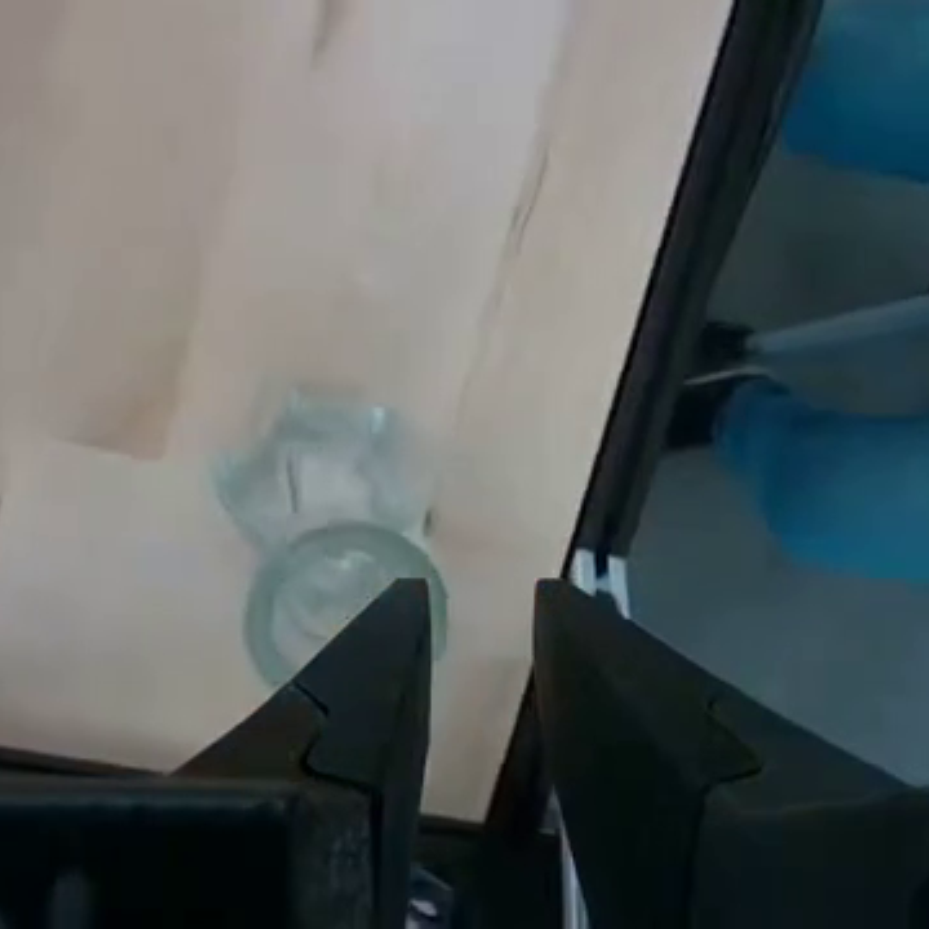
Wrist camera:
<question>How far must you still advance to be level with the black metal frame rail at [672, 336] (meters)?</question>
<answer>0.19 meters</answer>
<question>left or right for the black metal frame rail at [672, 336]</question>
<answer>Right</answer>
